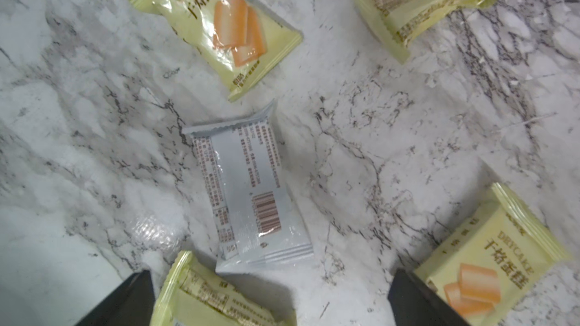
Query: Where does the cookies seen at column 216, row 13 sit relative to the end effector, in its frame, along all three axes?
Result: 2.6 cm left, 7.6 cm up, 8.5 cm forward
